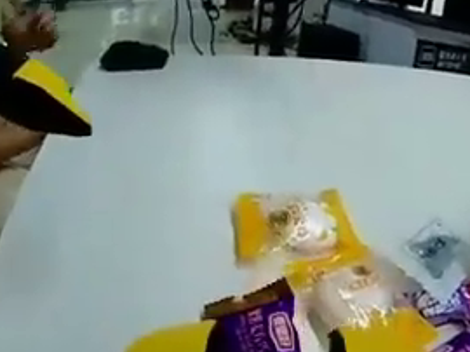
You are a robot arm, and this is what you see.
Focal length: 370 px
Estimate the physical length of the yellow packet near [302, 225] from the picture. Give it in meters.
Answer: 0.070
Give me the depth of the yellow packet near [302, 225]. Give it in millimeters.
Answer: 203
